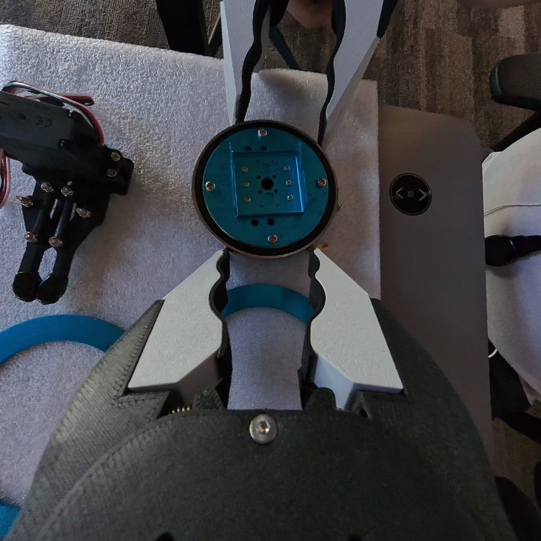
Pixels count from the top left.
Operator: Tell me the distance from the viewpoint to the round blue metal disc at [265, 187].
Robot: 148 mm, roughly.
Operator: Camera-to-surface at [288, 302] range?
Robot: Around 154 mm.
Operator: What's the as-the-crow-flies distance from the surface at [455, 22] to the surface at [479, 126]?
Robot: Around 554 mm.
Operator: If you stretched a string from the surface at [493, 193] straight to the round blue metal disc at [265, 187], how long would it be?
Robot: It's about 267 mm.
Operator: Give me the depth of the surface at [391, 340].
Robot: Estimated at 75 mm.
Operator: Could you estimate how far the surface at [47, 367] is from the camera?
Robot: It's about 136 mm away.
